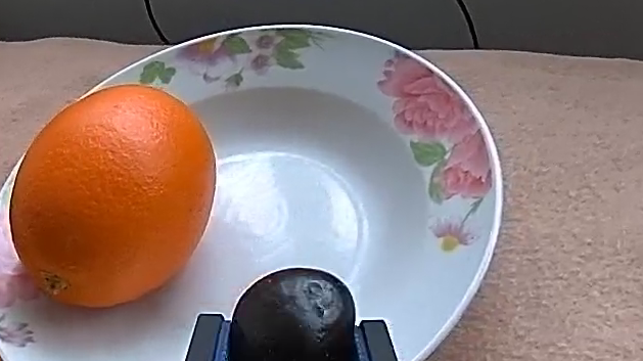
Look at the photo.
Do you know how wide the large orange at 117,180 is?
around 2.4 in
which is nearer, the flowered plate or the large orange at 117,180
the large orange
